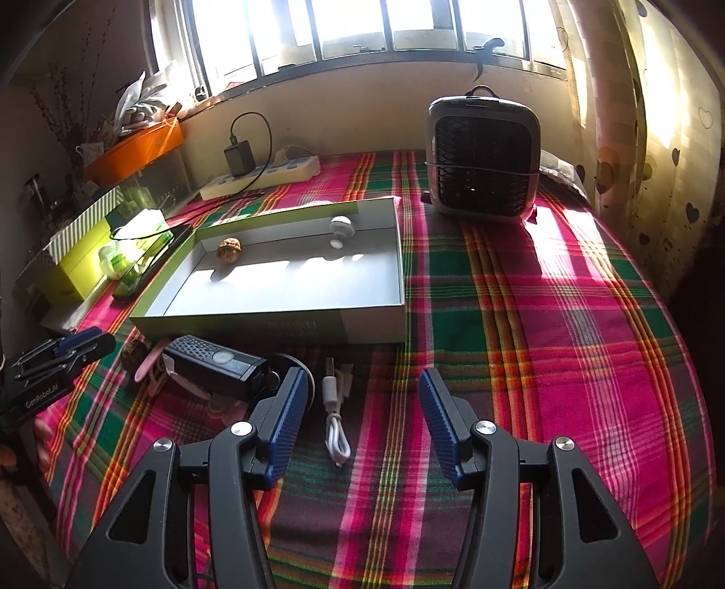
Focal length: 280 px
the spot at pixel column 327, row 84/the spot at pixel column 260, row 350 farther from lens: the spot at pixel column 327, row 84
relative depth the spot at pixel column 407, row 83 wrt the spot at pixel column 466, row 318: 21.7 cm
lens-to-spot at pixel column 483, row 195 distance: 24.6 cm
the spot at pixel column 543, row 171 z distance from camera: 32.2 cm
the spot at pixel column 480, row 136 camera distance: 20.8 cm
